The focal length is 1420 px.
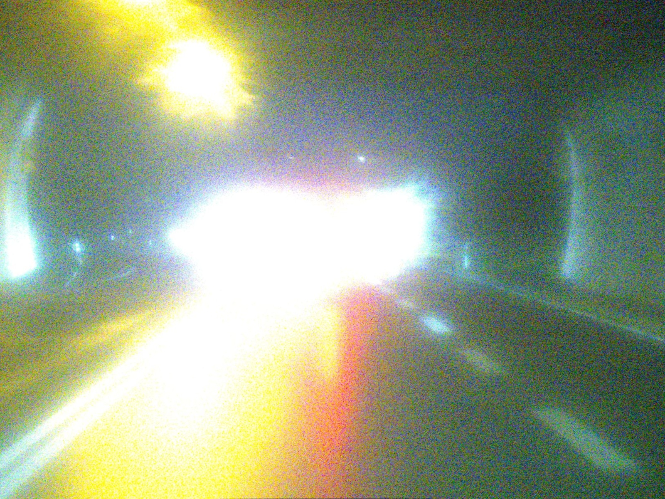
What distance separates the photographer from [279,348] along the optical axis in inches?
1125

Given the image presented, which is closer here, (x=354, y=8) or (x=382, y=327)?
(x=354, y=8)

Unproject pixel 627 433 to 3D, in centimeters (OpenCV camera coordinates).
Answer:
(223, 138, 1079)

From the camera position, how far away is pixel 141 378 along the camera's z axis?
14091 mm

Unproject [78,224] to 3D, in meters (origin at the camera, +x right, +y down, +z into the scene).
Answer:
(-9.80, -0.96, 54.92)

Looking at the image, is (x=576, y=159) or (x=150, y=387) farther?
(x=576, y=159)

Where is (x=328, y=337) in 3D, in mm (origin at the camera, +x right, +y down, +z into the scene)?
(-74, 1747, 28451)

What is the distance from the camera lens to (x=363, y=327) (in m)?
28.5

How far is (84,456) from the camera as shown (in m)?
9.91

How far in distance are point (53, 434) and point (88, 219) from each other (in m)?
45.2

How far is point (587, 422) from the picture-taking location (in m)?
10.9

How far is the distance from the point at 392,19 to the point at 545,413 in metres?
12.3

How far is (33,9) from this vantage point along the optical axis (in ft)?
77.2

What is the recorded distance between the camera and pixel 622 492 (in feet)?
27.7

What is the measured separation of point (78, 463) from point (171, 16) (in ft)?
45.8

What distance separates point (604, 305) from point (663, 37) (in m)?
5.21

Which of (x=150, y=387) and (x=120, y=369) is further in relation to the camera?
(x=120, y=369)

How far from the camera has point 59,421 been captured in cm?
1106

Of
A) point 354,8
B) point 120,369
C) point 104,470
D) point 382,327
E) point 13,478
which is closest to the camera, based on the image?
point 13,478

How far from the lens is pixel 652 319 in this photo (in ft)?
70.9

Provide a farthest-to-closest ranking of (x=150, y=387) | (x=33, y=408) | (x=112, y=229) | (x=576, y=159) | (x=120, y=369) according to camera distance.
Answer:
(x=112, y=229) → (x=576, y=159) → (x=120, y=369) → (x=150, y=387) → (x=33, y=408)

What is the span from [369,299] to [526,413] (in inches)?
663

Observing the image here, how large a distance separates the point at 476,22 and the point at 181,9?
4.75 meters
